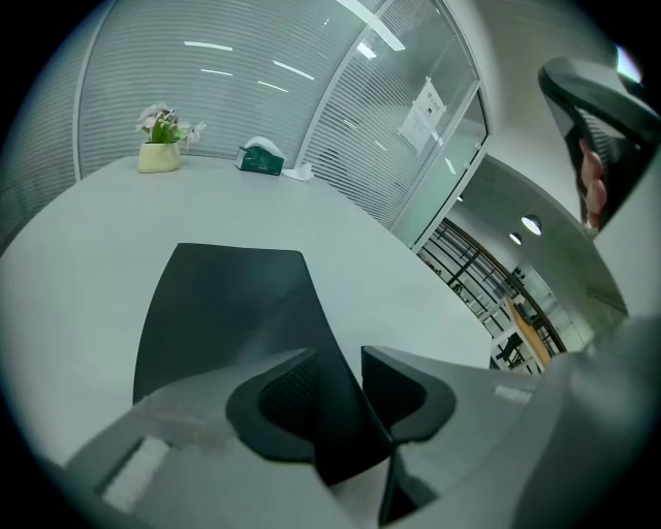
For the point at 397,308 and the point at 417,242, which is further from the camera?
the point at 417,242

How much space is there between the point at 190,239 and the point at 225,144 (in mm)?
643

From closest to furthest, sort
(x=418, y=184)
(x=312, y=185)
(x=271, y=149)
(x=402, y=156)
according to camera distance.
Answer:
(x=271, y=149), (x=312, y=185), (x=402, y=156), (x=418, y=184)

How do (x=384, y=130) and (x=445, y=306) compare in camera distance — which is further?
(x=384, y=130)

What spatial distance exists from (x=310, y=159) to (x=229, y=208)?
25.52 inches

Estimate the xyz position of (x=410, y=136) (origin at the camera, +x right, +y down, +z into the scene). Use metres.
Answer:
(0.527, -0.894, 0.822)

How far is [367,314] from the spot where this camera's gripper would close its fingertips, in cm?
7.5

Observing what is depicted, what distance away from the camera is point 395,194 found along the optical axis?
1.18 metres

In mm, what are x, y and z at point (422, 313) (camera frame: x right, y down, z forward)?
(145, 77, 229)

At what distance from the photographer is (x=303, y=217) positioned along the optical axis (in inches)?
12.30

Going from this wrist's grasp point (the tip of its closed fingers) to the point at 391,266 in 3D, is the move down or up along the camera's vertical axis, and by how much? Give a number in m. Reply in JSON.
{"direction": "up", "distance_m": 0.055}

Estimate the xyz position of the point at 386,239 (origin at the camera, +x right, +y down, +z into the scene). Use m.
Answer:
(0.155, -0.081, 0.438)

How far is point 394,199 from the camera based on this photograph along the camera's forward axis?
1.22 meters

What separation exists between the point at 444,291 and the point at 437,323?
0.16 metres

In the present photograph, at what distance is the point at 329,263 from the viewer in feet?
0.73

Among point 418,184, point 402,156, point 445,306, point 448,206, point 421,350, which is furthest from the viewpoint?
point 448,206

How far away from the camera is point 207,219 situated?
184 millimetres

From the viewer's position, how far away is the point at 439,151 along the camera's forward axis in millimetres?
1007

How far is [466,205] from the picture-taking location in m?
3.93

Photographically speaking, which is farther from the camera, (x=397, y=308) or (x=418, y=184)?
(x=418, y=184)

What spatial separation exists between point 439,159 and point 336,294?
1691mm

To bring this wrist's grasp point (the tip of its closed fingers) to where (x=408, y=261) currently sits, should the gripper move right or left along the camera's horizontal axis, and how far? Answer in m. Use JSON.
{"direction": "right", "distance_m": 0.183}

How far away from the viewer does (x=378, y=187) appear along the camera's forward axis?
3.422ft

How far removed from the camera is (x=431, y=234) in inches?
77.39

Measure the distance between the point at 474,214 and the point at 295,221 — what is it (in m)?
5.85

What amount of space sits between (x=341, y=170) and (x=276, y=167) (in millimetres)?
454

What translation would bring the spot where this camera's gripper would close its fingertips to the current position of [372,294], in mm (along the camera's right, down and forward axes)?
(45, -14, 101)
